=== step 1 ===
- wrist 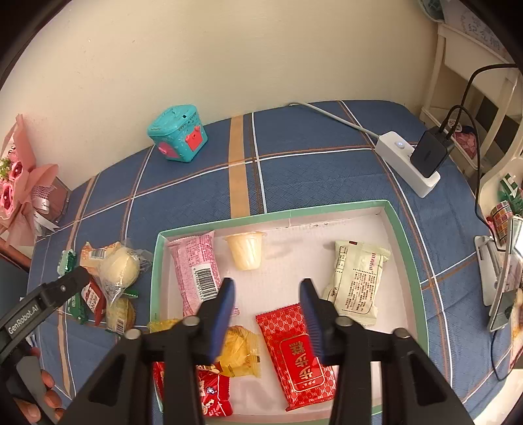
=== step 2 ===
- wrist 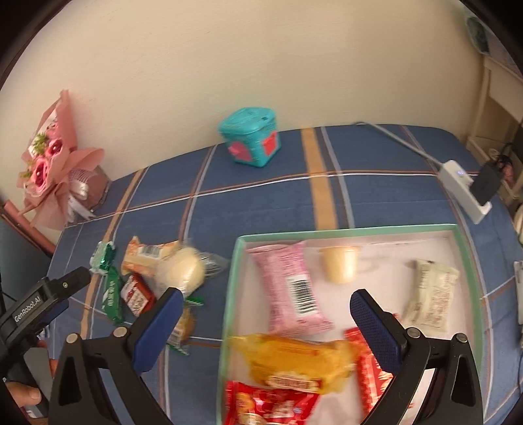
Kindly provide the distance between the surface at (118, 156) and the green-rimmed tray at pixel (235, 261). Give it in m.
0.475 meters
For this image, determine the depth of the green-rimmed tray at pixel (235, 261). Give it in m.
0.217 meters
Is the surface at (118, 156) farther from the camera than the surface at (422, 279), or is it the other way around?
The surface at (118, 156)
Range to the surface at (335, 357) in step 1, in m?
0.061 meters
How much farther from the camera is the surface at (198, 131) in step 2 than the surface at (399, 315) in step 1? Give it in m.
0.213 meters
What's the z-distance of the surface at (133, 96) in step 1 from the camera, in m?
0.274 meters
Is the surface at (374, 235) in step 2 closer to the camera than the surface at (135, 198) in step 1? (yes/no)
Yes
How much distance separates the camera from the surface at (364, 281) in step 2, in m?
0.198 meters
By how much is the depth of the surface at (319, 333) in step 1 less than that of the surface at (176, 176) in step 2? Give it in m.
0.308 meters
